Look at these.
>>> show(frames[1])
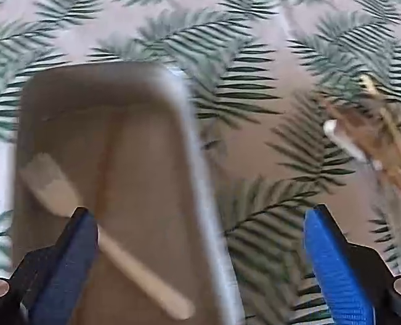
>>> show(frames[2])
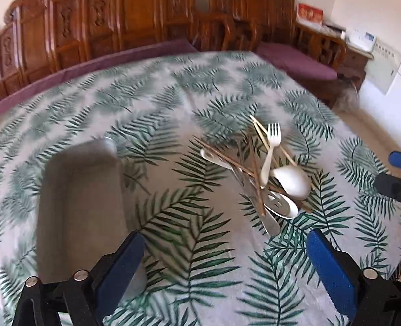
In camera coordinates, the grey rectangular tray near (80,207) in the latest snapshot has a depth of 10 in.
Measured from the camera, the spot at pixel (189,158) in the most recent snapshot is 13 in away.
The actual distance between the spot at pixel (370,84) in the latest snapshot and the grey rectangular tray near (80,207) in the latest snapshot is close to 79 in.
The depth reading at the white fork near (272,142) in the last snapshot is 13 in.
